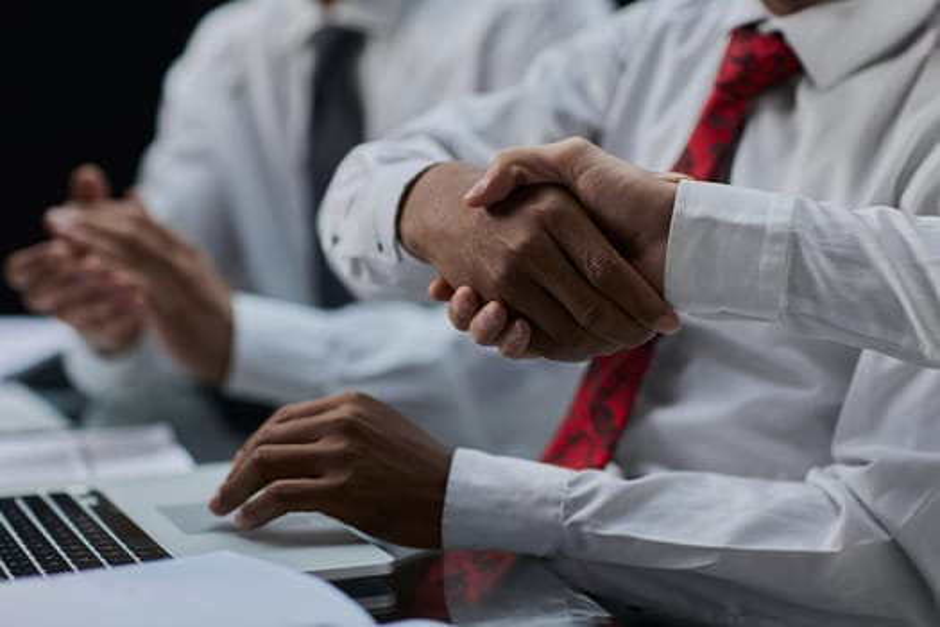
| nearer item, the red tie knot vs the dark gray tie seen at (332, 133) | The red tie knot |
